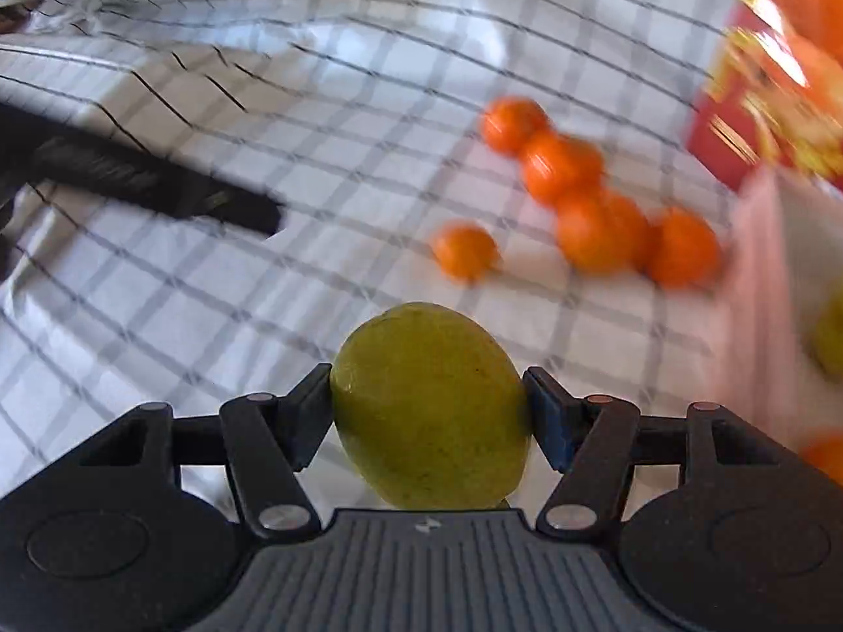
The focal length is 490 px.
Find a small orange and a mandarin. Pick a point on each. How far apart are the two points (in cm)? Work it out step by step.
Small orange: at (463, 248), depth ~ 23.0 cm
Mandarin: at (602, 231), depth ~ 22.6 cm
Gap across the image ~ 6.8 cm
Depth gap = 23.0 - 22.6 = 0.4 cm
Distance = sqrt(gap across the image**2 + depth gap**2) = sqrt(6.8**2 + 0.4**2) = 6.8 cm
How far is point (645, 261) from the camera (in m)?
0.238
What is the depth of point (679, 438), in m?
0.075
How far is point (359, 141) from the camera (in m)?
0.323
